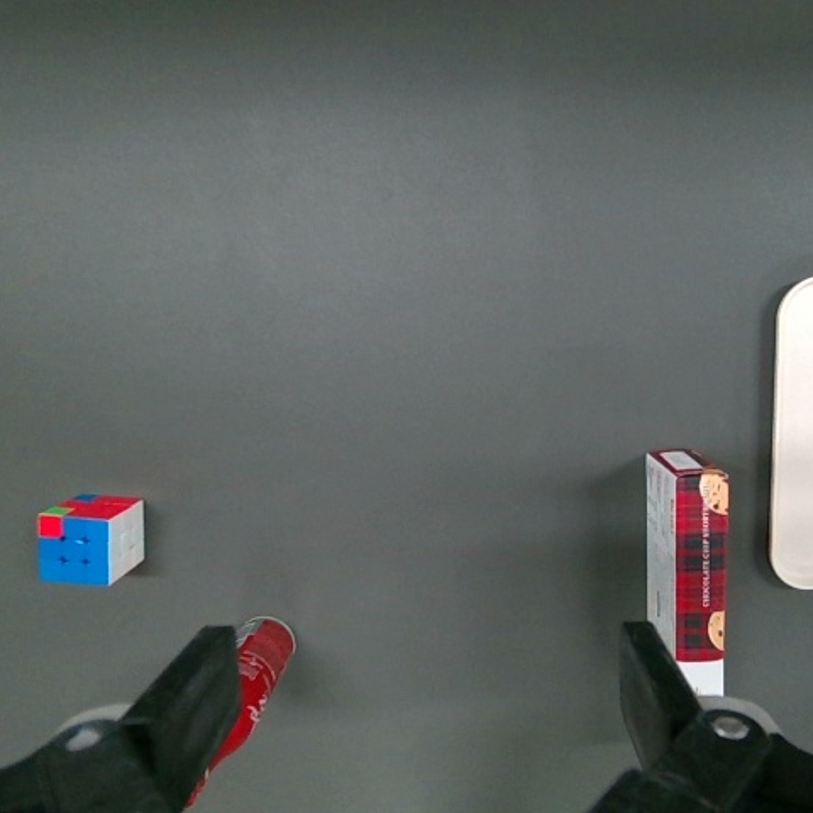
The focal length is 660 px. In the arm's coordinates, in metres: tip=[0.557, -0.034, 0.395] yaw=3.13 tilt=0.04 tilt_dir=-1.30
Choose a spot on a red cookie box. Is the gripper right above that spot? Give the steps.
Red cookie box: at (688, 568)
Spot straight below the gripper: (460, 416)
Error right in the image ≈ 0.167 m
Error up in the image ≈ -0.101 m
Image right, in the arm's axes = (cos(yaw), sin(yaw)) = (cos(3.13), sin(3.13)) = (-1.000, 0.012)
Image up, in the arm's axes = (-sin(yaw), cos(yaw)) = (-0.012, -1.000)
Move = error right × image right + error up × image up = 0.167 × (-1.000, 0.012) + (-0.101) × (-0.012, -1.000) = (-0.166, 0.103) m
Goal = tip + move = (0.557, -0.034) + (-0.166, 0.103) = (0.391, 0.069) m
Length of the move = √((-0.166)² + 0.103²) = 0.195 m
Lined up (within 0.02 m)? 0.195 ≥ 0.02, so no
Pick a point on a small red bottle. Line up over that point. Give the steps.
Small red bottle: at (256, 669)
Spot straight below the gripper: (460, 416)
Error right in the image ≈ -0.158 m
Error up in the image ≈ -0.184 m
Image right, in the arm's axes = (cos(yaw), sin(yaw)) = (cos(3.13), sin(3.13)) = (-1.000, 0.012)
Image up, in the arm's axes = (-sin(yaw), cos(yaw)) = (-0.012, -1.000)
Move = error right × image right + error up × image up = -0.158 × (-1.000, 0.012) + (-0.184) × (-0.012, -1.000) = (0.160, 0.182) m
Goal = tip + move = (0.557, -0.034) + (0.160, 0.182) = (0.717, 0.148) m
Length of the move = √(0.160² + 0.182²) = 0.242 m
Already lined up (within 0.02 m)? 0.242 ≥ 0.02, so no
